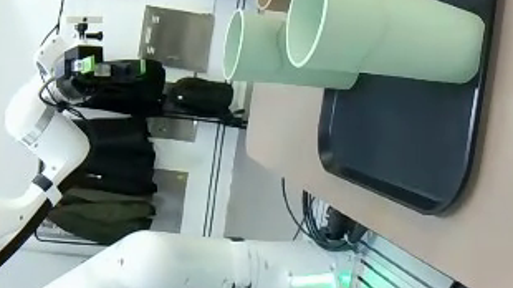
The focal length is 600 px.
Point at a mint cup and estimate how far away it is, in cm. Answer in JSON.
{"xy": [353, 24], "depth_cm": 43.9}
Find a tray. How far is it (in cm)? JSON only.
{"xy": [399, 136], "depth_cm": 62.8}
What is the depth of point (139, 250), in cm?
89.9
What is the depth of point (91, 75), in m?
0.960
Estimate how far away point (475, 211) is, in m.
0.494
